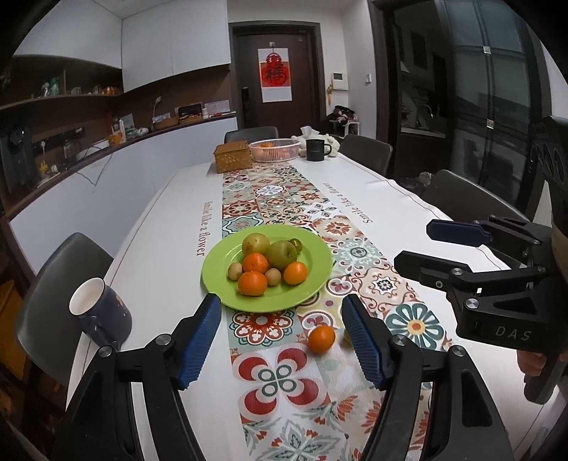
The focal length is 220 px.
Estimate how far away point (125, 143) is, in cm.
122.8
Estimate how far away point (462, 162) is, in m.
1.017
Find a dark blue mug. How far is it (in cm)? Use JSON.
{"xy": [105, 319], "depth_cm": 21.7}
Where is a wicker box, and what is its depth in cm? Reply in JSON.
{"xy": [231, 156], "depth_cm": 86.9}
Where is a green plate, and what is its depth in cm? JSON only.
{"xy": [283, 296], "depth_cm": 30.4}
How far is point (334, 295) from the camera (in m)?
0.315
